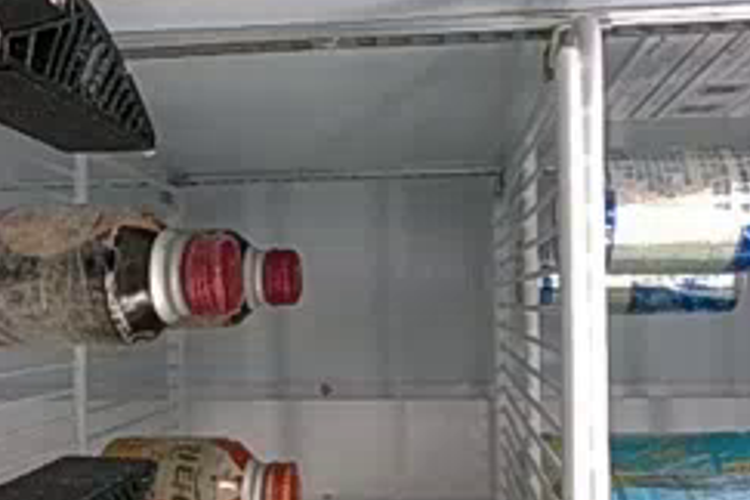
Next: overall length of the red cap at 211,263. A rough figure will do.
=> Probably 3 centimeters.
